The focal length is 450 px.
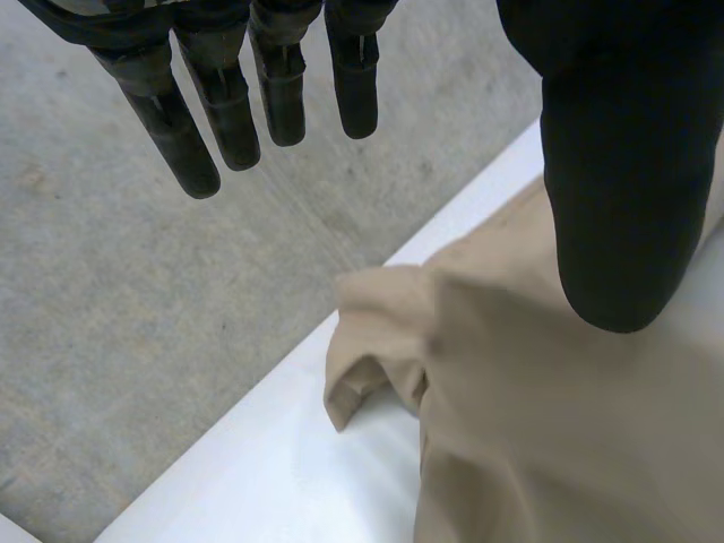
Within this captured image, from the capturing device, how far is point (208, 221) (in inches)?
25.47

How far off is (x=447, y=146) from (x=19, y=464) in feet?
2.60

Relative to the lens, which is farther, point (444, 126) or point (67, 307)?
point (444, 126)

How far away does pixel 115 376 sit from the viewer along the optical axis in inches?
24.25

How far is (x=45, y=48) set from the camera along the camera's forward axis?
564 millimetres

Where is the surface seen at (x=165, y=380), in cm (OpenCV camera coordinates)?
(-28.6, 15.3, 64.0)

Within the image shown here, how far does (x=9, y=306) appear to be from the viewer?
566 mm

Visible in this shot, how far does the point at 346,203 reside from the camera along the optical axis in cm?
72.0

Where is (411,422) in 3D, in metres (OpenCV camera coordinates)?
(0.046, 0.142, 0.427)

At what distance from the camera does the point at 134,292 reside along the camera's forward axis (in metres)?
0.62

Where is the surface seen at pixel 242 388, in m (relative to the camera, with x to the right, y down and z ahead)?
(-0.184, 0.173, 0.678)

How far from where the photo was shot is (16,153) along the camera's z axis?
0.56 metres

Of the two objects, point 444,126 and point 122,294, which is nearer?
point 122,294

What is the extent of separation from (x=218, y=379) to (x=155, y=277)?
0.18 m

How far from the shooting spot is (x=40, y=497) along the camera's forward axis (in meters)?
0.59

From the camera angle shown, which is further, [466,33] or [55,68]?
[466,33]

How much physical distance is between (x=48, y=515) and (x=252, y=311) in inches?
15.08

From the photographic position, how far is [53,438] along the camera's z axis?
0.59 meters

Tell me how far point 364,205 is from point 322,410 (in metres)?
0.35

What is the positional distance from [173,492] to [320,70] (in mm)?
643

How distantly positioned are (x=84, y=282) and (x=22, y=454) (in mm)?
240
